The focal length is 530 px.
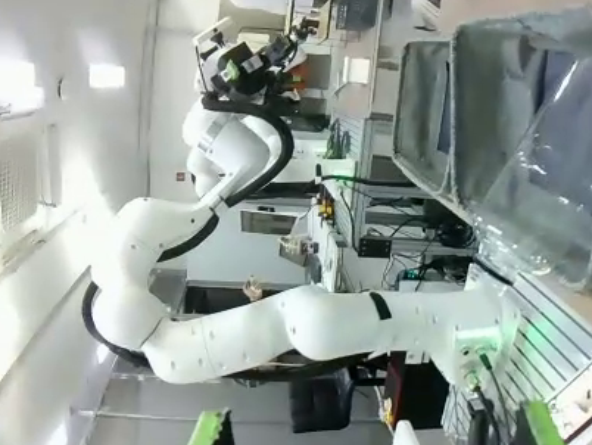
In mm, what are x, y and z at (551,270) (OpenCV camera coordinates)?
(209, 37, 399)

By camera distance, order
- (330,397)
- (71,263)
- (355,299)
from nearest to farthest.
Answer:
1. (355,299)
2. (330,397)
3. (71,263)

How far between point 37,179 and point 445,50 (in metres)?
2.815

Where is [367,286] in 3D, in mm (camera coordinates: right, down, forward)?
(328, 295, 2423)

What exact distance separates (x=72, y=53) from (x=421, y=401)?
313.0 cm

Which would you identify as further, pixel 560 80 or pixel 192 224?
pixel 192 224

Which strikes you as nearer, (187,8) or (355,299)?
(355,299)

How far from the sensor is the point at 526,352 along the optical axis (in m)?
0.809

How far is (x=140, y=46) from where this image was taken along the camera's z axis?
4.911m

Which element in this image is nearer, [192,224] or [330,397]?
[192,224]

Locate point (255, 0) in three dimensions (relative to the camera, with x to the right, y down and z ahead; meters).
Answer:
(-0.394, -1.949, 4.419)

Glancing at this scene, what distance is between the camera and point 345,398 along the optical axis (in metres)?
2.987

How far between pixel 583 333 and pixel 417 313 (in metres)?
0.304

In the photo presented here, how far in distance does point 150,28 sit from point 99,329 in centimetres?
485.6

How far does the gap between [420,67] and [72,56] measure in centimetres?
319.3

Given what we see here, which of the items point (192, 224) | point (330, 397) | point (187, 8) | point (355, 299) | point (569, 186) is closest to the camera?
point (569, 186)

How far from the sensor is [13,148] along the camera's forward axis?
2687 mm

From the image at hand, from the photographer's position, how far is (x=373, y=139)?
7.289 ft

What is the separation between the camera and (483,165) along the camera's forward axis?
0.608 metres

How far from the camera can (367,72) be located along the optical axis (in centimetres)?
210.0

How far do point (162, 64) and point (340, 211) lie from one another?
3507 millimetres

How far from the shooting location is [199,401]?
4.134 m

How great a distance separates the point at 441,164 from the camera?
2.845 feet
